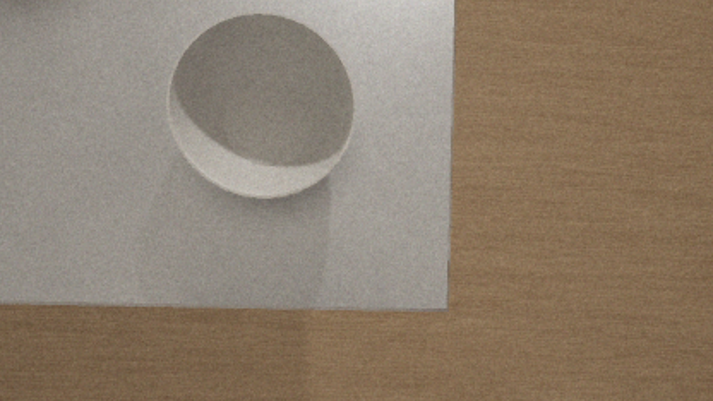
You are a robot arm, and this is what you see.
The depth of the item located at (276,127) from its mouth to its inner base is 1.5 inches.
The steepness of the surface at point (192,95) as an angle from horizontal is 61 deg.
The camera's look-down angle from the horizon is 83 deg.
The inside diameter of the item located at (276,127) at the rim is 3.3 inches.
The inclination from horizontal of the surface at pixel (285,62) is 47 deg.
